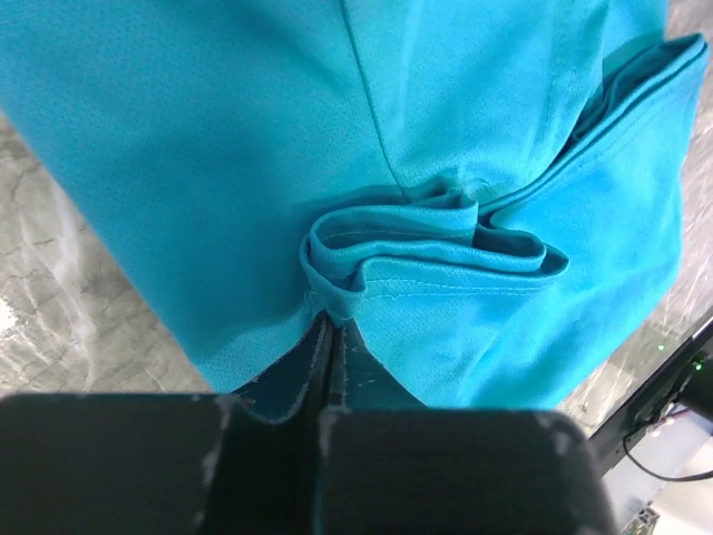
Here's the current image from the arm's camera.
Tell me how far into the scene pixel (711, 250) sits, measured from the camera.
Close to 39.6 cm.

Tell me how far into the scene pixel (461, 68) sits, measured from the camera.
Close to 14.3 cm.

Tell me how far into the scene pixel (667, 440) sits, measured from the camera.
Close to 65.2 cm.

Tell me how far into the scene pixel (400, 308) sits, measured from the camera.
Close to 16.3 cm.

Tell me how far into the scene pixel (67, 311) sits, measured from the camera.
Close to 12.0 cm.

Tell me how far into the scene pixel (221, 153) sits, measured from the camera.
Close to 11.8 cm.

